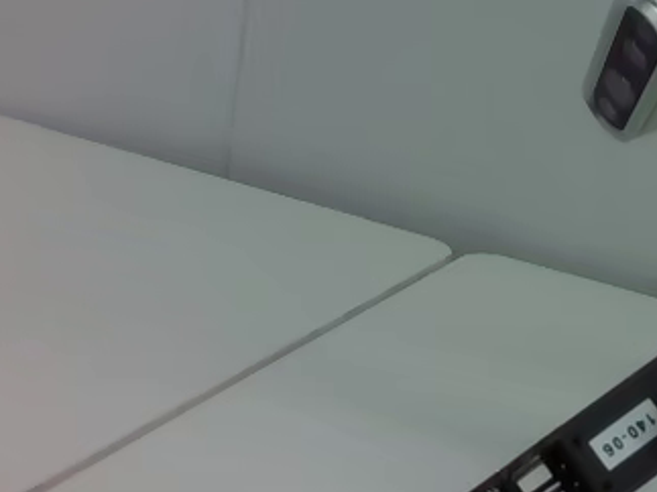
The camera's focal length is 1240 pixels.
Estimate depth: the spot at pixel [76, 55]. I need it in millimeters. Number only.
1036
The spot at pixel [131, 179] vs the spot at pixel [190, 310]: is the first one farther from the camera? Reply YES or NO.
YES
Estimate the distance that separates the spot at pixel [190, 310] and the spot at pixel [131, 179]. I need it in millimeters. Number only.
253
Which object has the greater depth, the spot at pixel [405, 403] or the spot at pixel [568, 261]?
spot at pixel [568, 261]
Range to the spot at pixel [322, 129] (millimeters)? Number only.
960
